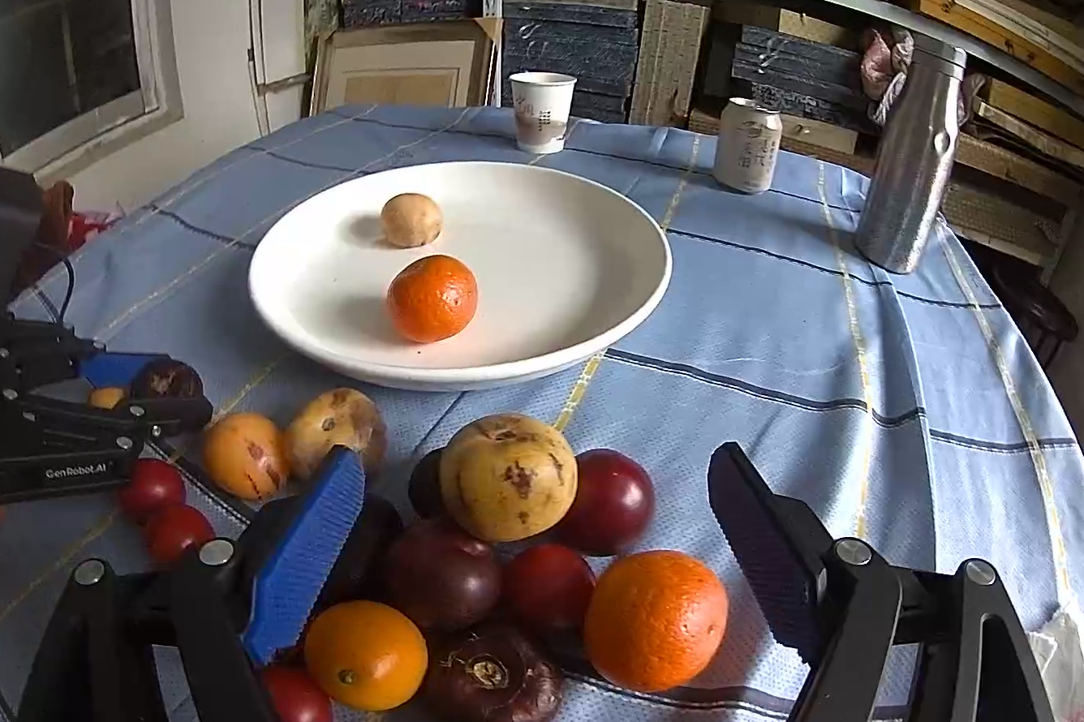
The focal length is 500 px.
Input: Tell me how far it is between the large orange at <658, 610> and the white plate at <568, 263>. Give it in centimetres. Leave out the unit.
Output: 24.2
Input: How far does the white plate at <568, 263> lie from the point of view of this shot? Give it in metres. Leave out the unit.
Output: 0.330
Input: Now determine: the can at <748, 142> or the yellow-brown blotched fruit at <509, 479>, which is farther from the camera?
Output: can
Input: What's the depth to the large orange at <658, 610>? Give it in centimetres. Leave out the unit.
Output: 11.7
